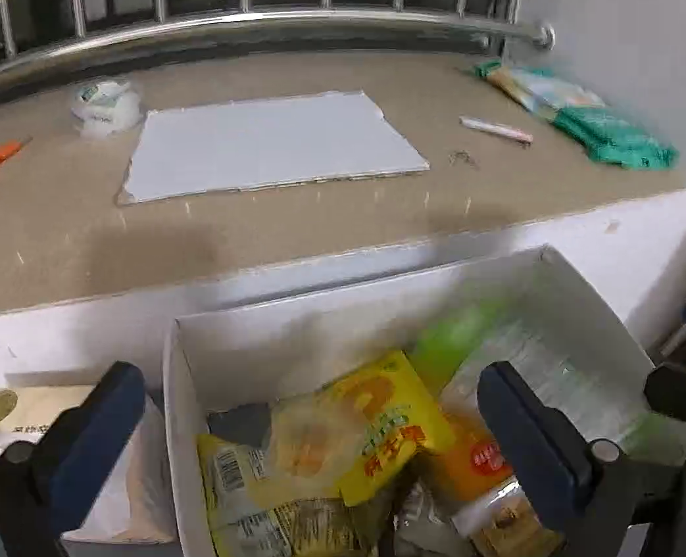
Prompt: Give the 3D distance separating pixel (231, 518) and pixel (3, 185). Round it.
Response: approximately 15 in

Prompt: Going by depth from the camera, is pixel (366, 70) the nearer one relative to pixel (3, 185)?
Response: nope

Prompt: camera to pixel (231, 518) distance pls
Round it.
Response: approximately 7 in

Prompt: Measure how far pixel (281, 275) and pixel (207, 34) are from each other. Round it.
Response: approximately 18 in

